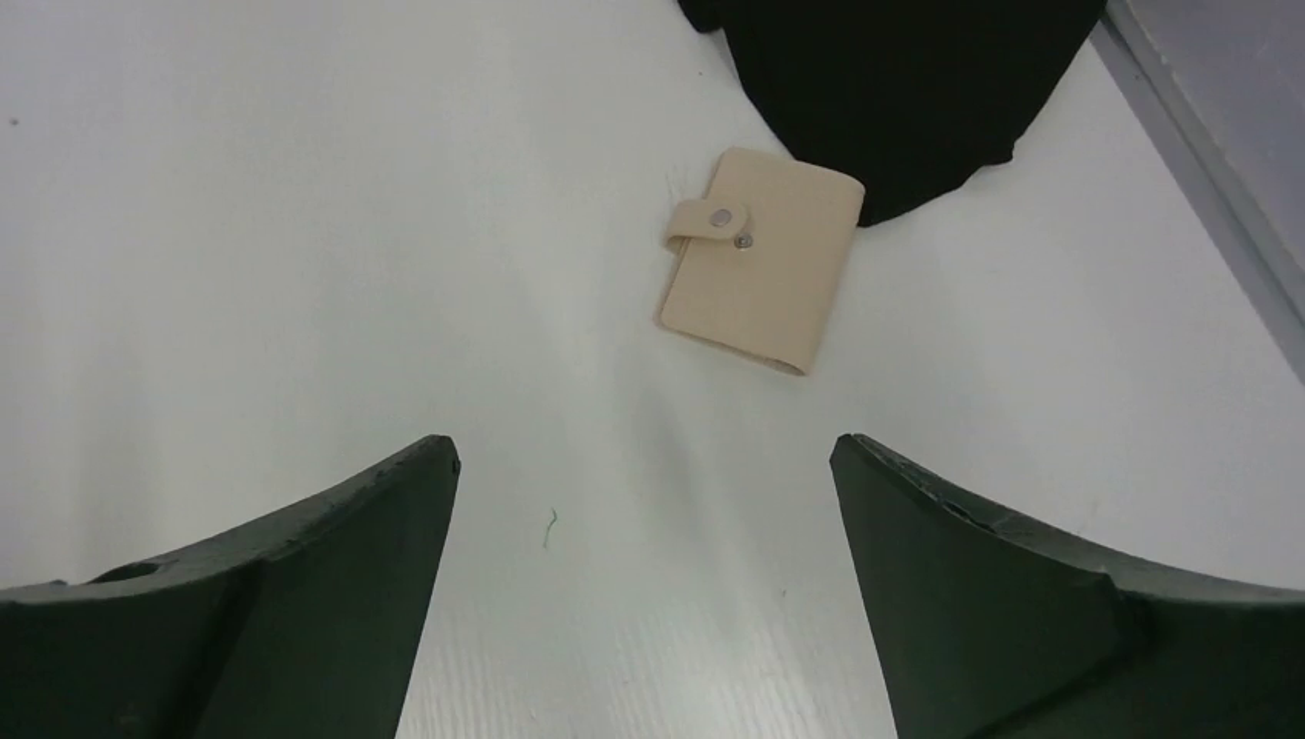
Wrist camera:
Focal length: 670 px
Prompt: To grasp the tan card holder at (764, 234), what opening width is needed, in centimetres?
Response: 8.5 centimetres

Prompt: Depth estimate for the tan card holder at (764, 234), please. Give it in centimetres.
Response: 32.4 centimetres

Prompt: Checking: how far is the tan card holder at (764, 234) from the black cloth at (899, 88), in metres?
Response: 0.122 metres

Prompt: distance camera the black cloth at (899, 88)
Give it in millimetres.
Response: 357 millimetres

